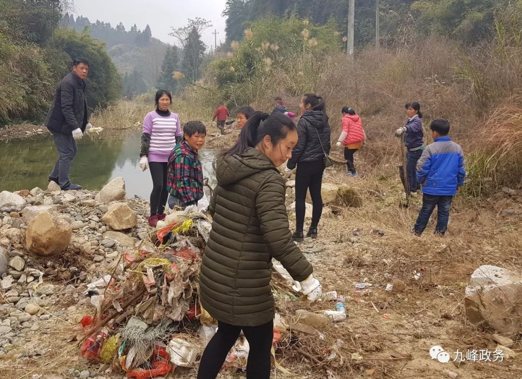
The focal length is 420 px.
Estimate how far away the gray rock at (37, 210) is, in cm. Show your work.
Endpoints: (22, 219), (57, 205)
Real span ≈ 40.7 cm
Span in the image = √((57 - 22)² + (219 - 205)²) = 38 px
Distance = focal length × real span / span in the image = 420 × 40.7 / 38 = 449.8 cm
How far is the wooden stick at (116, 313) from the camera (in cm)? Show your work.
Endpoints: (85, 335), (145, 290)
Real span ≈ 47.0 cm
Span in the image = √((145 - 85)² + (335 - 290)²) = 75 px
Distance = focal length × real span / span in the image = 420 × 47.0 / 75 = 263.2 cm
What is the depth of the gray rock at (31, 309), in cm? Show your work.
Endpoints: (24, 308), (40, 308)
Real span ≈ 12.5 cm
Span in the image = 40 - 24 = 16 px
Distance = focal length × real span / span in the image = 420 × 12.5 / 16 = 328.1 cm
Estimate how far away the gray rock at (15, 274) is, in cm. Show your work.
Endpoints: (7, 271), (21, 274)
Real span ≈ 12.6 cm
Span in the image = √((21 - 7)² + (274 - 271)²) = 14 px
Distance = focal length × real span / span in the image = 420 × 12.6 / 14 = 378.0 cm
